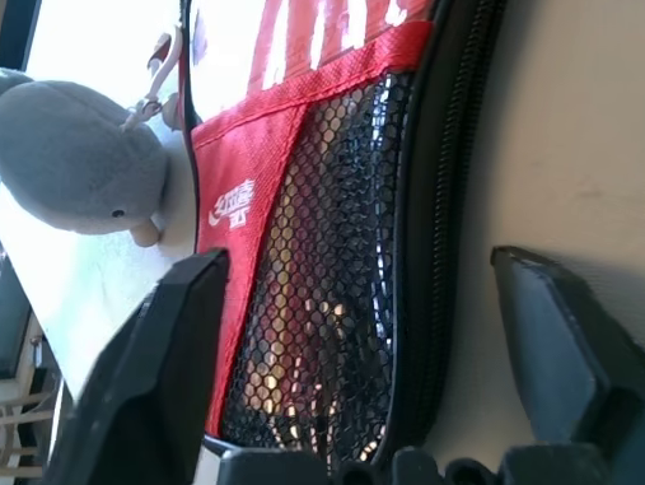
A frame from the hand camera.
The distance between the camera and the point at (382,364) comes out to 120 mm.
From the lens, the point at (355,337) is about 126 mm away.
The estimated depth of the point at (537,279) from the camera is 94 mm.
